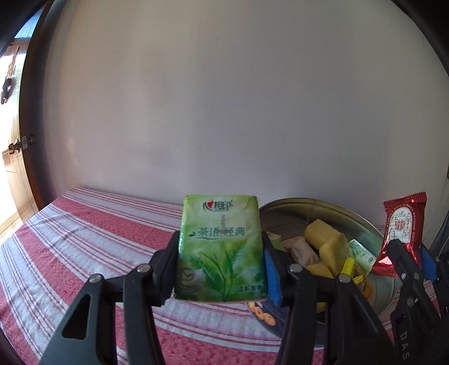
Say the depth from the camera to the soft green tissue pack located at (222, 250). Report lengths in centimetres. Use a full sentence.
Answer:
The distance from the camera to the soft green tissue pack located at (222, 250) is 9.4 centimetres.
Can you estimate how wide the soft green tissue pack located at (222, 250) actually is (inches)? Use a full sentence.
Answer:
The width of the soft green tissue pack located at (222, 250) is 2.0 inches.
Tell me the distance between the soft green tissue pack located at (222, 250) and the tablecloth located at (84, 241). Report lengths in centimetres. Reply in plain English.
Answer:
Straight-line distance, the soft green tissue pack located at (222, 250) to the tablecloth located at (84, 241): 31.1 centimetres.
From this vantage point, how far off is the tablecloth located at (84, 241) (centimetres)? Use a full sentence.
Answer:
Looking through the camera, the tablecloth located at (84, 241) is about 24.6 centimetres away.
